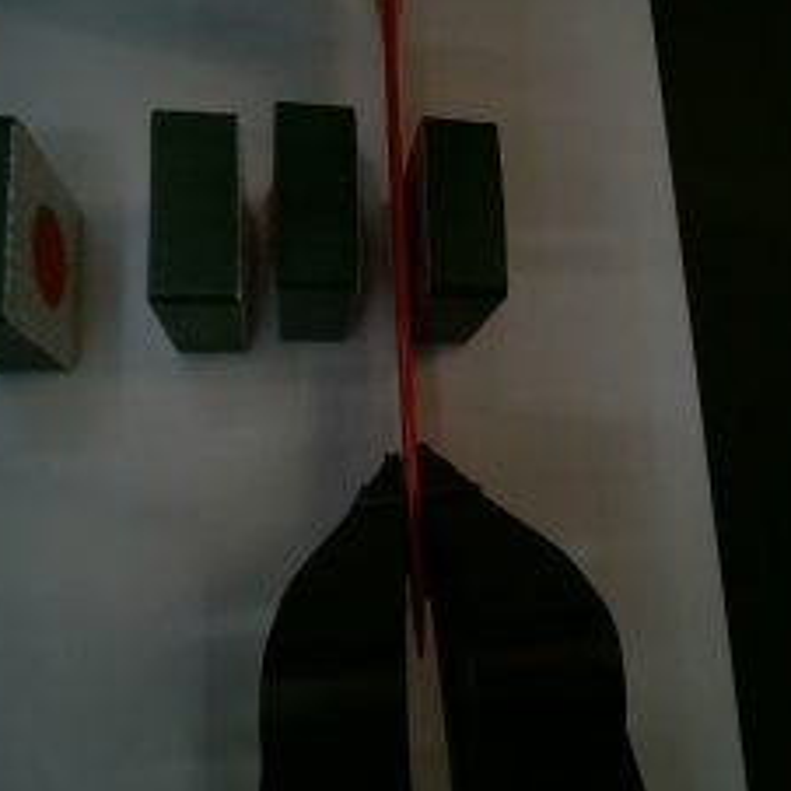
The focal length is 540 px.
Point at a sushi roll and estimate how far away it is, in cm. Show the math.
Location: (313, 225)
Edge pixels: (274, 222), (355, 222)
Size in the image = 355 - 274 = 81 px
Real size ≈ 1.7 cm
Distance = focal length * real size / size in the image = 540 * 1.7 / 81 = 11.3 cm
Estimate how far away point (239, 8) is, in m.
0.16
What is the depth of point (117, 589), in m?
0.14
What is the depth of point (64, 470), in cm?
13.7
